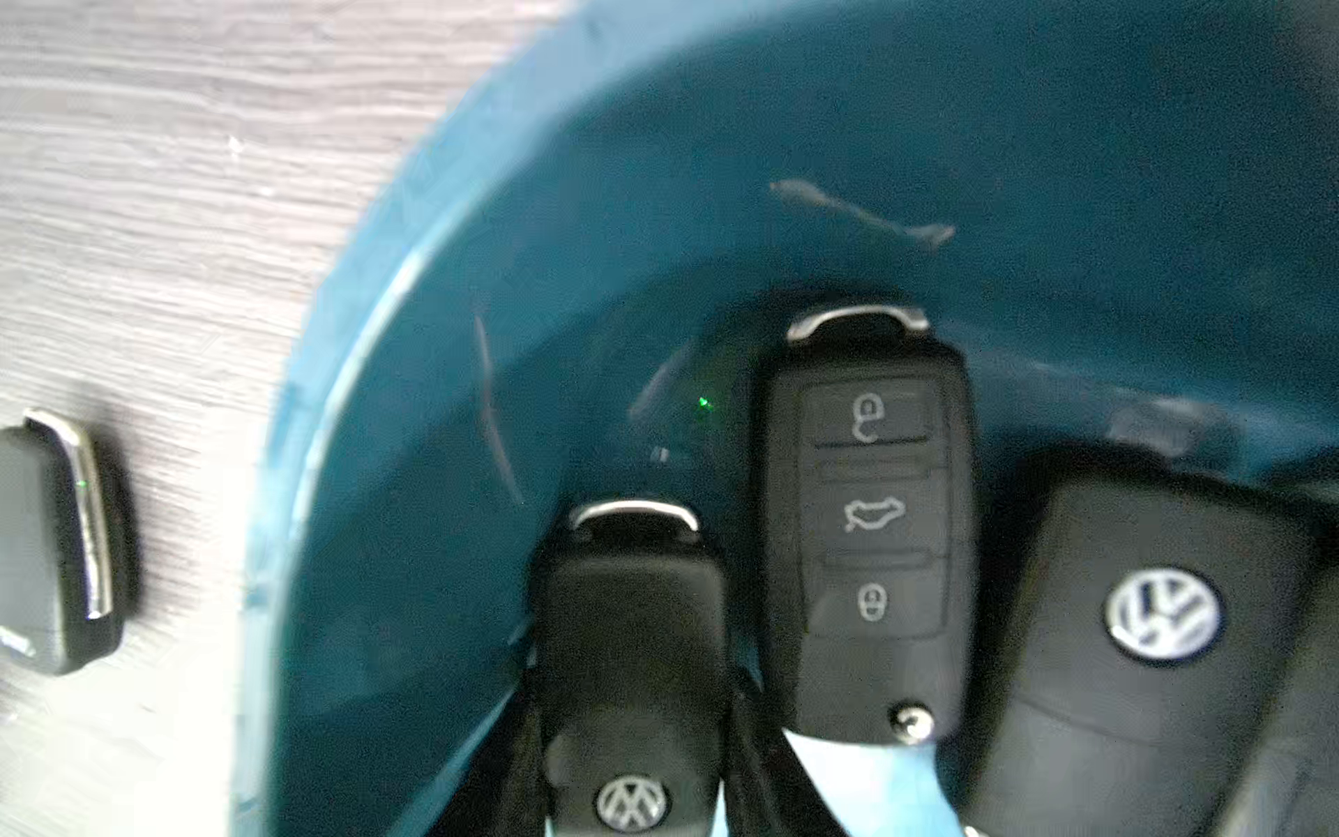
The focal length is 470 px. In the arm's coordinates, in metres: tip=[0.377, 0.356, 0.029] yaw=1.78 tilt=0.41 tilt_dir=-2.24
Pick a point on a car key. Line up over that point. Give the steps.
Car key: at (635, 651)
Spot straight below the gripper: (654, 688)
Error right in the picture ≈ 0.002 m
Error up in the picture ≈ 0.020 m
Picture right, in the arm's axes = (cos(yaw), sin(yaw)) = (cos(1.78), sin(1.78)) = (-0.208, 0.978)
Picture up, in the arm's axes = (-sin(yaw), cos(yaw)) = (-0.978, -0.208)
Move = error right × picture right + error up × picture up = 0.002 × (-0.208, 0.978) + 0.020 × (-0.978, -0.208) = (-0.020, -0.002) m
New position = tip + move = (0.377, 0.356) + (-0.020, -0.002) = (0.357, 0.354) m
Length of the move = √((-0.020)² + (-0.002)²) = 0.02010 m
Lined up to begin with (within 0.02 m)? 0.02010 ≥ 0.02, so no
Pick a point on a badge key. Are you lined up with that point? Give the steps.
Badge key: at (1160, 637)
Spot straight below the gripper: (654, 688)
Error right in the picture ≈ 0.072 m
Error up in the picture ≈ 0.029 m
Picture right, in the arm's axes = (cos(yaw), sin(yaw)) = (cos(1.78), sin(1.78)) = (-0.208, 0.978)
Picture up, in the arm's axes = (-sin(yaw), cos(yaw)) = (-0.978, -0.208)
Move = error right × picture right + error up × picture up = 0.072 × (-0.208, 0.978) + 0.029 × (-0.978, -0.208) = (-0.043, 0.064) m
New position = tip + move = (0.377, 0.356) + (-0.043, 0.064) = (0.334, 0.420) m
Length of the move = √((-0.043)² + 0.064²) = 0.077 m
Lined up (within 0.02 m)? 0.077 ≥ 0.02, so no
